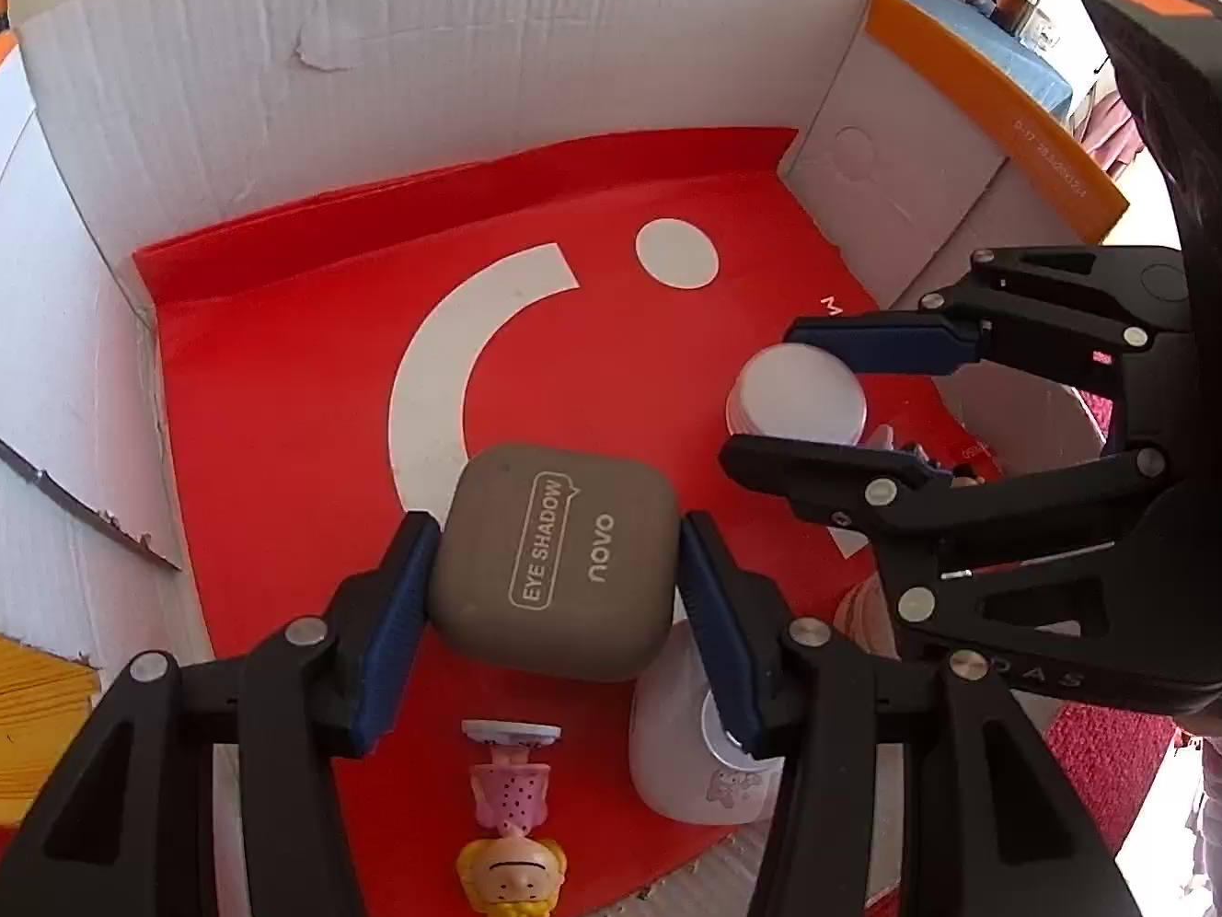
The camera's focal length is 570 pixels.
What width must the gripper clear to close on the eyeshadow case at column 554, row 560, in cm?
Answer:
~4.6 cm
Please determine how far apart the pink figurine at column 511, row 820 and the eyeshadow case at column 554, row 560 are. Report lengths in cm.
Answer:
~5.8 cm
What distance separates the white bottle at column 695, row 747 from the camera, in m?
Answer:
~0.096 m
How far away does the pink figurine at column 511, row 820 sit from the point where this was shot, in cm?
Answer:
~8.9 cm
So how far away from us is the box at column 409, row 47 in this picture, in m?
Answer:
~0.129 m
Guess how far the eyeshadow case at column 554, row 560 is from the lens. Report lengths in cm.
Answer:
~10.3 cm
